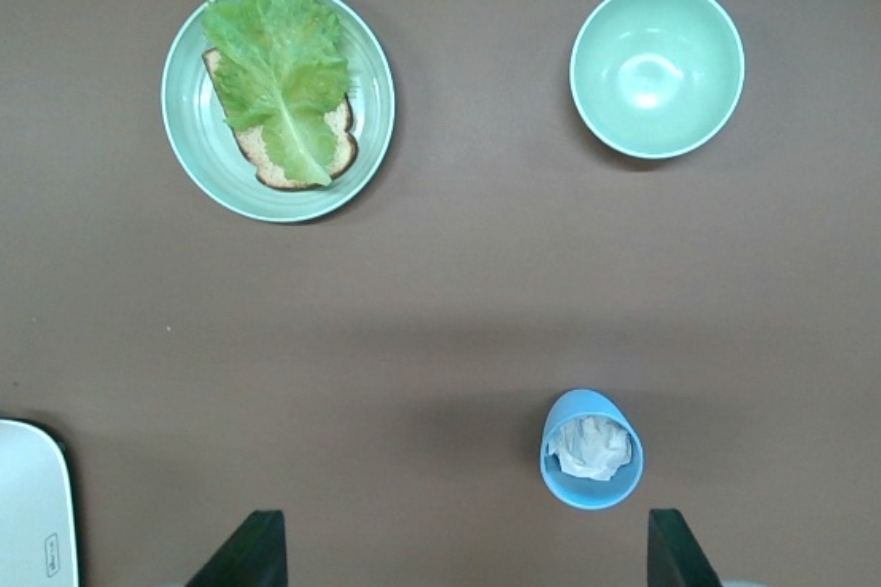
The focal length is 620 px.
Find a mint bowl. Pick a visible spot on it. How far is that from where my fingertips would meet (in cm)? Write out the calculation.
Where the fingertips would meet: pixel (468, 523), depth ≈ 16.4 cm
Mint bowl: pixel (655, 61), depth ≈ 51.5 cm
Forward = object depth - fingertip depth = 51.5 - 16.4 = 35.1 cm
Right of the fingertips ≈ 13.5 cm
Down from the fingertips ≈ -25.4 cm
Straight-line distance = √(forward² + right² + down²) = √(35.1² + 13.5² + (-25.4)²) = 45.4 cm
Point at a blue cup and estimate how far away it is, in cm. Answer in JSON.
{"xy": [582, 493], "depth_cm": 48.8}
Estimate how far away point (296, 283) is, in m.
0.561
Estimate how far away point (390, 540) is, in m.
0.591
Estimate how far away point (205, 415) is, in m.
0.580
